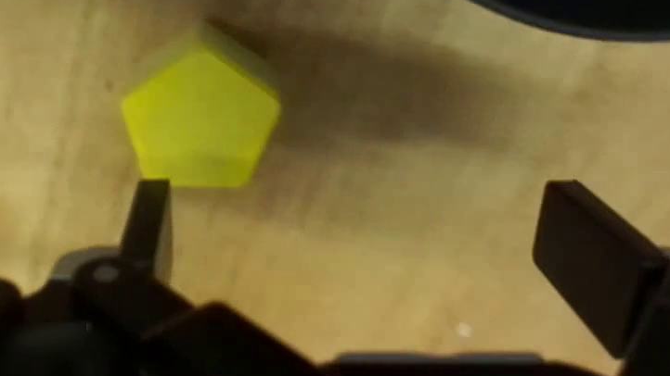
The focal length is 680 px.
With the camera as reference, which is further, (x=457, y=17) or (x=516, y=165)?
(x=516, y=165)

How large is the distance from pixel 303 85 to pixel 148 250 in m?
0.10

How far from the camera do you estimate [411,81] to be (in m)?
0.22

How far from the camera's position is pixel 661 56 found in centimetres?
22.7

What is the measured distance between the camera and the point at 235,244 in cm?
23.3

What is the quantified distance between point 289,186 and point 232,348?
13.9 cm

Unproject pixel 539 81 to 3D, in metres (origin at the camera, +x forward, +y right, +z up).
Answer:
(0.224, 0.064, 0.034)

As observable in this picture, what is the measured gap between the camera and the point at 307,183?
0.23 m

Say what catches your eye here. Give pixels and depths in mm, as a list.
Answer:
- yellow block [201,121]: 168 mm

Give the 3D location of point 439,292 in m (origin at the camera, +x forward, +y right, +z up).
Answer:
(0.255, 0.036, -0.037)

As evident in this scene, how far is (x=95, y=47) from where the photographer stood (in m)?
0.20

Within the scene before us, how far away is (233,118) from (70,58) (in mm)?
63

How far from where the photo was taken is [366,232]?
23.9cm

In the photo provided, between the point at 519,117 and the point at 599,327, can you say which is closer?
the point at 599,327

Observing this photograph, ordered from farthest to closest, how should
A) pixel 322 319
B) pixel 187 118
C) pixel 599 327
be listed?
pixel 322 319 → pixel 187 118 → pixel 599 327

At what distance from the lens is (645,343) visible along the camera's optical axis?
3.86 inches

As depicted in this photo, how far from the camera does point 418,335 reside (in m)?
0.26

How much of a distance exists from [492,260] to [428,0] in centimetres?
9.7
